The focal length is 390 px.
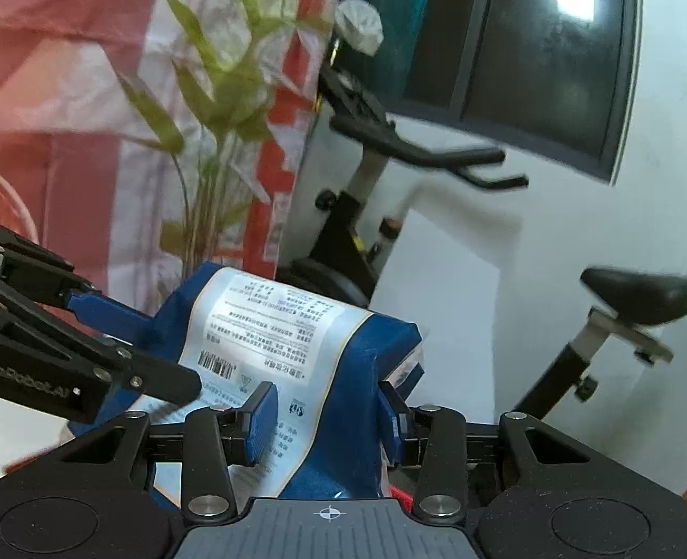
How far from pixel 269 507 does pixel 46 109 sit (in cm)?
52.2

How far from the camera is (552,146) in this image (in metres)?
0.97

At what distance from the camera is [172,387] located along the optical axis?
161mm

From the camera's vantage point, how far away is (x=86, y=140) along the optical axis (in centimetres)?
41.8

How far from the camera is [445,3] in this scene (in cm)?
110.4

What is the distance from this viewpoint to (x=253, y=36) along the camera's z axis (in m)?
0.56

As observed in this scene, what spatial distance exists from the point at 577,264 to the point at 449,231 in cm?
36.0

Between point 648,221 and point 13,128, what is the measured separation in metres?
1.23

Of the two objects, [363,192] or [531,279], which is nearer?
[363,192]

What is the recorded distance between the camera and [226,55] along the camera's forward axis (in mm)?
541

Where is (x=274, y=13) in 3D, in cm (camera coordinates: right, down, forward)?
(-11.6, -46.9, 56.9)

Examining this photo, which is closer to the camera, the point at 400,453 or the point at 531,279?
the point at 400,453

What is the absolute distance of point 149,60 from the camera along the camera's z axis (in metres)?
0.44

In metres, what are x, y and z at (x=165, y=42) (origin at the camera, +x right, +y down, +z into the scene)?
(-0.249, -0.342, 0.445)

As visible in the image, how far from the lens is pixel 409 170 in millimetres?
1087

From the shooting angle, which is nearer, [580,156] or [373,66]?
[580,156]

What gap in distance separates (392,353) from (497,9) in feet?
4.36

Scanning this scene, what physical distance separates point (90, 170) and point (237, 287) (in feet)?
1.38

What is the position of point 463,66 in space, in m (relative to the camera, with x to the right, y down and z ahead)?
(0.386, -0.680, 1.079)

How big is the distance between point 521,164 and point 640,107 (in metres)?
0.38

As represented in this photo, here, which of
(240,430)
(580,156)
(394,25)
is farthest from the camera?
(394,25)

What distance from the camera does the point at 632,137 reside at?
737mm

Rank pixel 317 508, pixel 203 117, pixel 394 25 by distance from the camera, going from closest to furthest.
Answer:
pixel 317 508, pixel 203 117, pixel 394 25
